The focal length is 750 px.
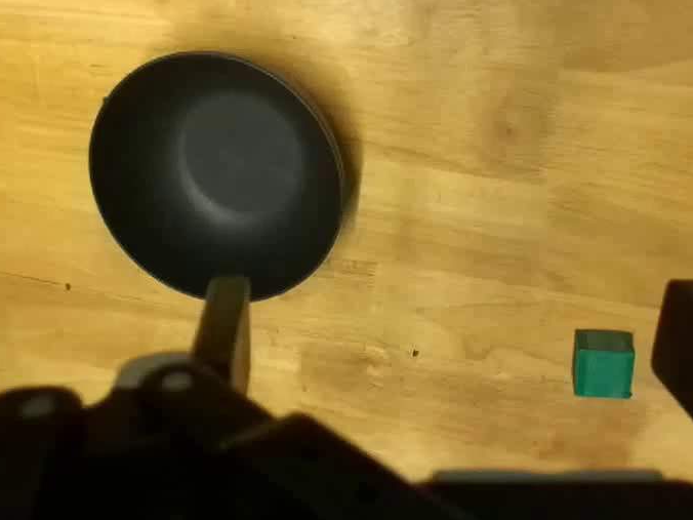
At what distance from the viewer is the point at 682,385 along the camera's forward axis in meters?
0.155

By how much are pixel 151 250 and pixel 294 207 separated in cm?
11.0

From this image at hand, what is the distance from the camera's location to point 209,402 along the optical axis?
10.8cm

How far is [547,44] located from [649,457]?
31.7 centimetres

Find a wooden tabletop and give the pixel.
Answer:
[461,156]

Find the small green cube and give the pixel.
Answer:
[603, 365]

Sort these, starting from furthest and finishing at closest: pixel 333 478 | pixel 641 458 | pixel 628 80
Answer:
pixel 641 458
pixel 628 80
pixel 333 478

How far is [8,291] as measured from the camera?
64.8 cm

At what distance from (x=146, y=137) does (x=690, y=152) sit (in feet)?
1.190

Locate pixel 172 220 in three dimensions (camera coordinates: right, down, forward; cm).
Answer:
(-12.9, -3.0, 55.4)

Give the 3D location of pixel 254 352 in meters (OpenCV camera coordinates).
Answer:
(-0.076, 0.076, 0.613)

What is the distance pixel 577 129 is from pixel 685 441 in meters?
0.249

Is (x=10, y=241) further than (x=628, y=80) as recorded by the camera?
Yes

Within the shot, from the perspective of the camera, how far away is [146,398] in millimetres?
109

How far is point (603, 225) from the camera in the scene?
511 mm

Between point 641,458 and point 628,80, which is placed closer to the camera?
point 628,80

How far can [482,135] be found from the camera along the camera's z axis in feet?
1.657

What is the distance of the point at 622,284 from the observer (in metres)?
0.523

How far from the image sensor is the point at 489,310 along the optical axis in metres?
0.552

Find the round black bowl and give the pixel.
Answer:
(221, 171)
